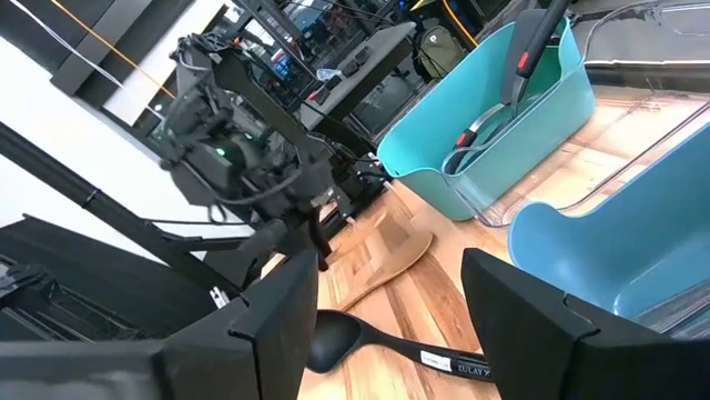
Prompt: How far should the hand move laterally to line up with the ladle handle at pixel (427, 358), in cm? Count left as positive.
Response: -5.4

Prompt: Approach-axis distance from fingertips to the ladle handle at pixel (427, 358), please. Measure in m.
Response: 0.181

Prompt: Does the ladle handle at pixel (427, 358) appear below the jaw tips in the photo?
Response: yes

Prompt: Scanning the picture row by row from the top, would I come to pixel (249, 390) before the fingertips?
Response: no

